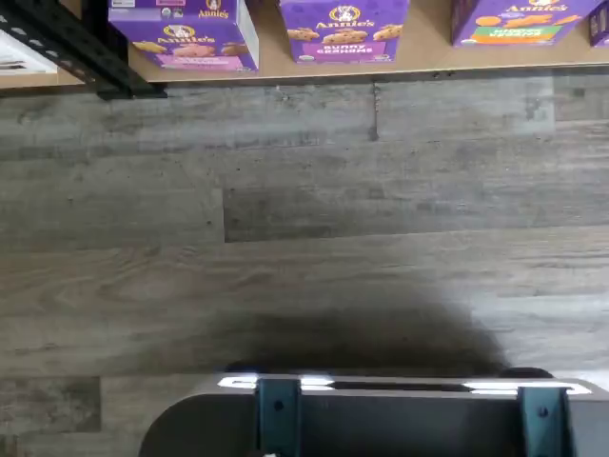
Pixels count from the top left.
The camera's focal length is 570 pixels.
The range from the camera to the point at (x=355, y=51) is 0.752 meters.
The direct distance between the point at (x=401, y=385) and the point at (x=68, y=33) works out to 0.519 meters.
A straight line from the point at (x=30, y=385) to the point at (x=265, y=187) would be 0.469 meters long.
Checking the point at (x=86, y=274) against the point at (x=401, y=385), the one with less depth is the point at (x=401, y=385).
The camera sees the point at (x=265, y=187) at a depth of 0.877 meters.
